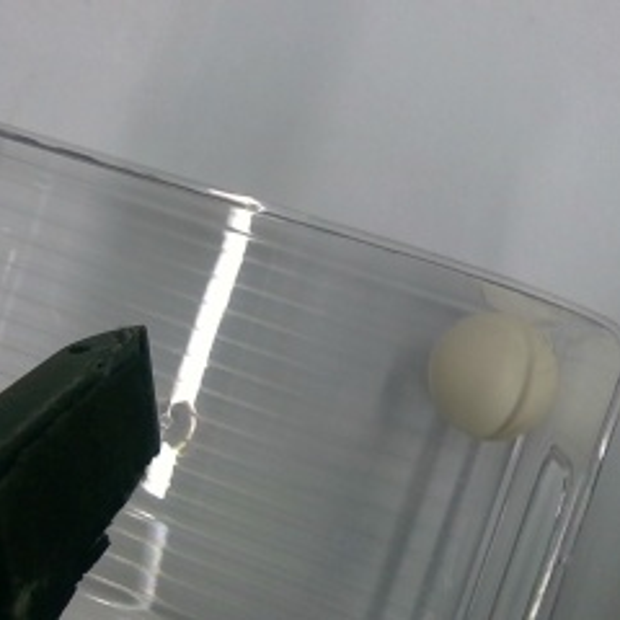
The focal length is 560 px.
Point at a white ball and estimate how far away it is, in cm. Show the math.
Position in the image: (492, 362)
Opposite edges: (430, 375), (556, 375)
Apparent span = 556 − 430 = 126 px
True span ≈ 3.8 cm
Depth = focal length × true span / apparent span = 560 × 3.8 / 126 = 16.9 cm
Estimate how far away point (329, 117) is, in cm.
21.2
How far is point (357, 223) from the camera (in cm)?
21.2
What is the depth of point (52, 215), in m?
0.222
